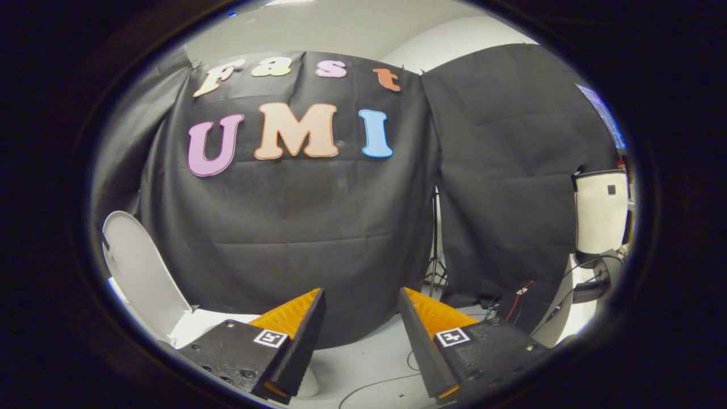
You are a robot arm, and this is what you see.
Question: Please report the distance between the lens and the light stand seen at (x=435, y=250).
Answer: 105.4 centimeters

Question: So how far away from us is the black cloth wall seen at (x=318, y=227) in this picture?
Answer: 68.0 centimeters

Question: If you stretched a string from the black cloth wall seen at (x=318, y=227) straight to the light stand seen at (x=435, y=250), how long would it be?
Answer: 74.5 centimeters

